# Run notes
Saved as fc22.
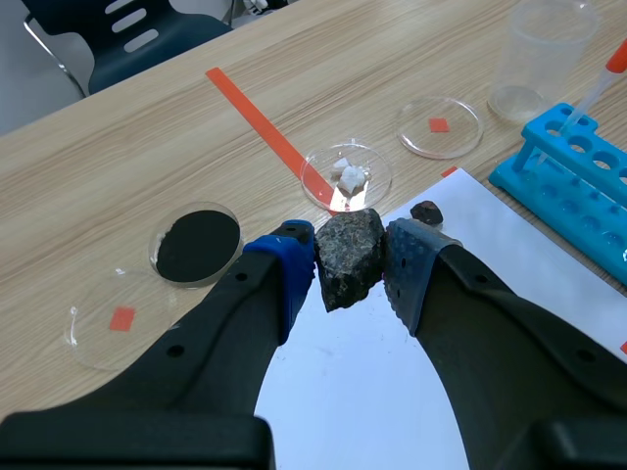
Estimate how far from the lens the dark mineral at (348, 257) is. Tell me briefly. I'd estimate 14.0 centimeters.
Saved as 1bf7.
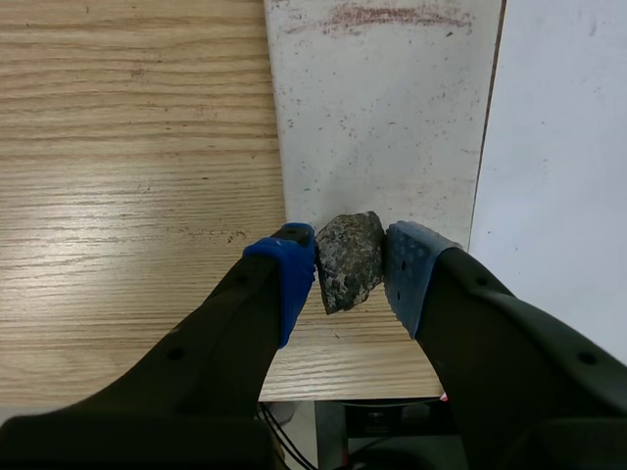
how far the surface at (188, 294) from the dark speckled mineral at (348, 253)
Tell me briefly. roughly 6.9 centimeters
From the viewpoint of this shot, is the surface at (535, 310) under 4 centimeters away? no
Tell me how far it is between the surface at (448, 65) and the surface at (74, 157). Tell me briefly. I'd say 12.0 centimeters.
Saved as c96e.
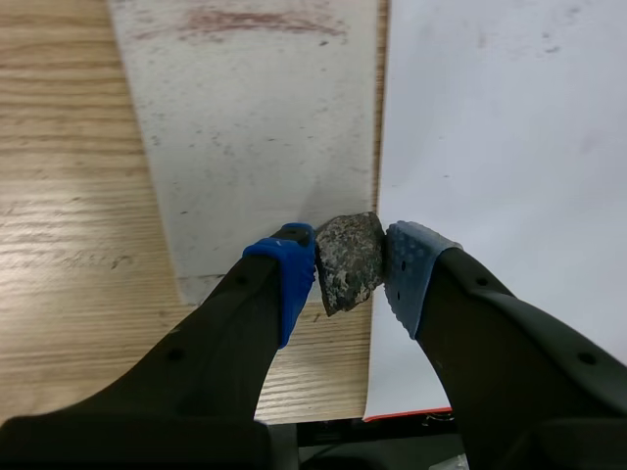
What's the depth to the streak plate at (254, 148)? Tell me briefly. It's roughly 10.1 centimeters from the lens.
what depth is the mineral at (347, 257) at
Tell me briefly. Approximately 12.8 centimeters.
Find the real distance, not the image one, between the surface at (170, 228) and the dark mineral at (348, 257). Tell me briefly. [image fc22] Approximately 28.3 centimeters.
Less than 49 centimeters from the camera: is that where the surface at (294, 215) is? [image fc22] yes
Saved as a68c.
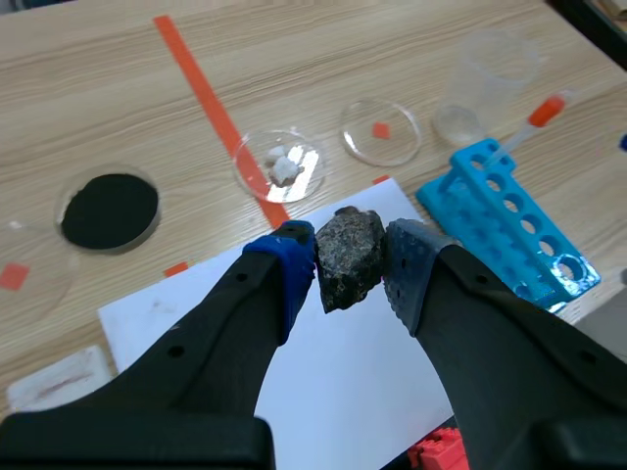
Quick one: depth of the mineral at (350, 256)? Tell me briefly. It's about 14.0 centimeters away.
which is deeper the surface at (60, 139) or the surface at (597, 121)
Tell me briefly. I think the surface at (597, 121).
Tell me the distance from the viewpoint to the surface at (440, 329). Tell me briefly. That's 11.3 centimeters.
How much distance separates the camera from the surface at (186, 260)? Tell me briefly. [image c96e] Depth: 11.6 centimeters.
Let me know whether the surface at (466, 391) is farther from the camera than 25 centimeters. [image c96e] no
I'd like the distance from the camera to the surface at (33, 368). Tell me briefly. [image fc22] I'd estimate 31.6 centimeters.
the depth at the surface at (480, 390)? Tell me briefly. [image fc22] Maybe 9.5 centimeters.
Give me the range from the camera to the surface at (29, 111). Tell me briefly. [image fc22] Maybe 130.4 centimeters.
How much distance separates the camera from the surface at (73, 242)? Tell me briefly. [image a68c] The camera is 32.3 centimeters from the surface at (73, 242).
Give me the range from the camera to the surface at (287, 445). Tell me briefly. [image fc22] Roughly 27.0 centimeters.
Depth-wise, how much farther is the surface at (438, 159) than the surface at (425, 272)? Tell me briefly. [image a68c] About 30.3 centimeters.
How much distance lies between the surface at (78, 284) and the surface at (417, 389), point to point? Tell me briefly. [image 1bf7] Close to 15.4 centimeters.
